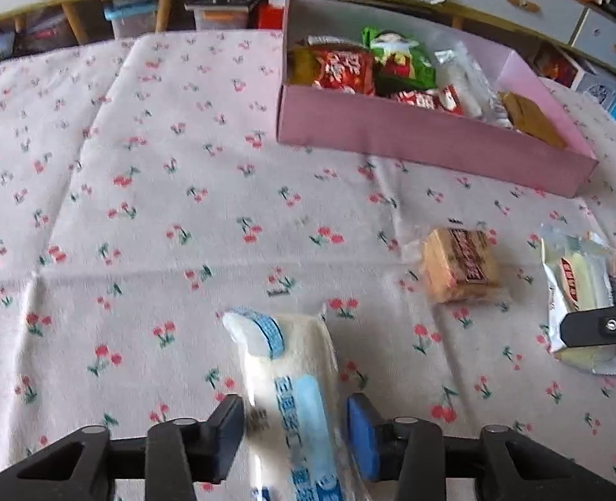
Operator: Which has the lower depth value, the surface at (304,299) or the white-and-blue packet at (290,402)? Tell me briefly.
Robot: That would be the white-and-blue packet at (290,402).
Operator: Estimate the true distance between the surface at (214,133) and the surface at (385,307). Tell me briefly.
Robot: My estimate is 6.3 inches.
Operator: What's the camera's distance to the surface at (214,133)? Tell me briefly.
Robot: Roughly 10.4 inches from the viewpoint.
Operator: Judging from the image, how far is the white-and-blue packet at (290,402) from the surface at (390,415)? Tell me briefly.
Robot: It's about 2.1 inches.
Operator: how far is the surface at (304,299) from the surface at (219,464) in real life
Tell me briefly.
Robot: Looks like 4.3 inches.
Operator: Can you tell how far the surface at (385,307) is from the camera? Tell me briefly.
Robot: 7.8 inches or so.
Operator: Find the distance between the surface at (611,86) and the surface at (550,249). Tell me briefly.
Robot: 55.1 inches
